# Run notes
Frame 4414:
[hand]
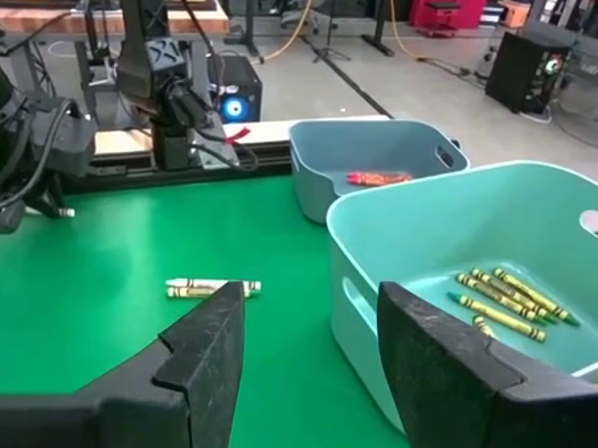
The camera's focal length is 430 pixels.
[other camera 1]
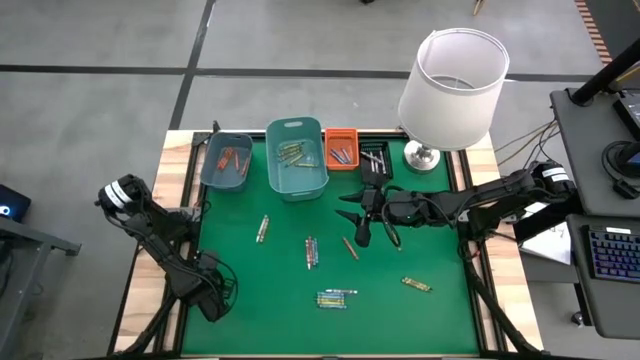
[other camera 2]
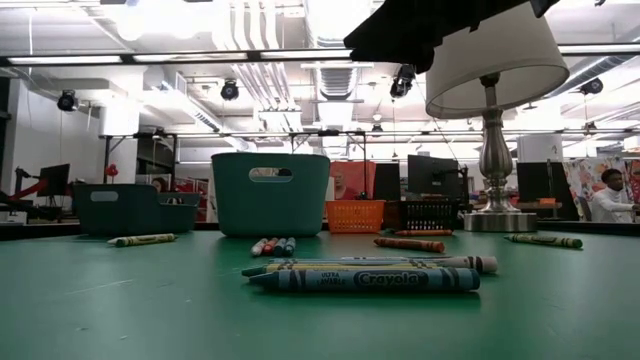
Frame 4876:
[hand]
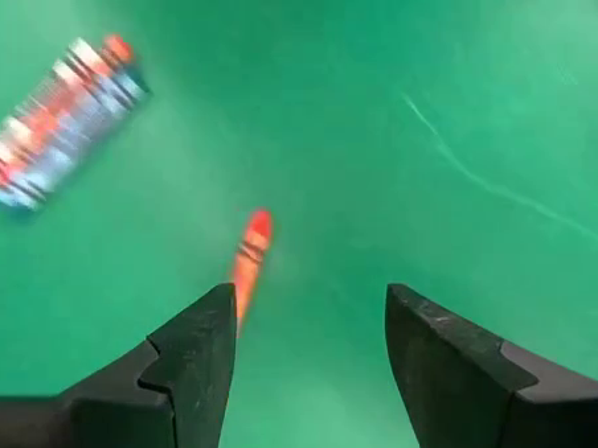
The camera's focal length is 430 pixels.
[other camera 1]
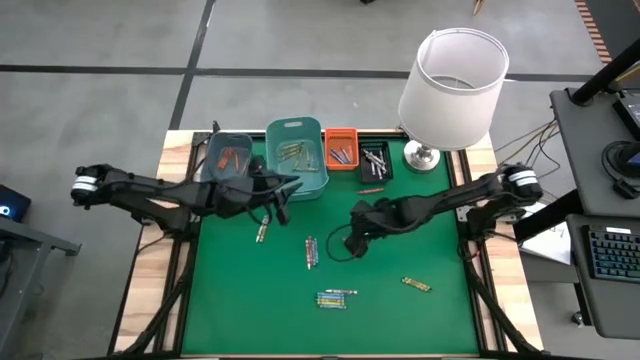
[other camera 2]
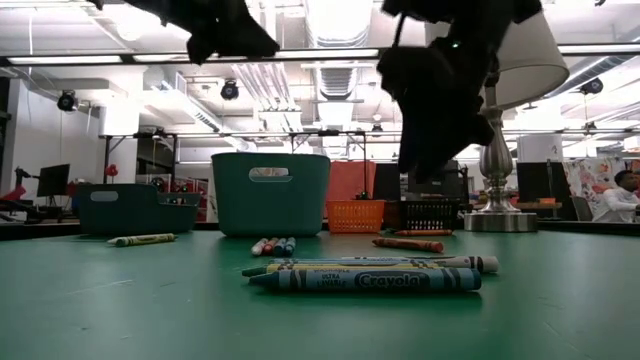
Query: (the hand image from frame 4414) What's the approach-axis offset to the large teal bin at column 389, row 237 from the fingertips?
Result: Around 275 millimeters
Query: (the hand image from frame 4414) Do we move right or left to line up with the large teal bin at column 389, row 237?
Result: Right
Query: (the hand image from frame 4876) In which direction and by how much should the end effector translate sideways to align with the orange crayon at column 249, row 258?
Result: Left 24 millimeters
